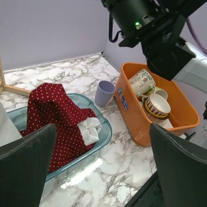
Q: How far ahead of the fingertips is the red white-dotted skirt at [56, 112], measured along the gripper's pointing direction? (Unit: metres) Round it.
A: 0.22 metres
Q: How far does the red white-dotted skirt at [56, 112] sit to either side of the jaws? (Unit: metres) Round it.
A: left 0.14 metres
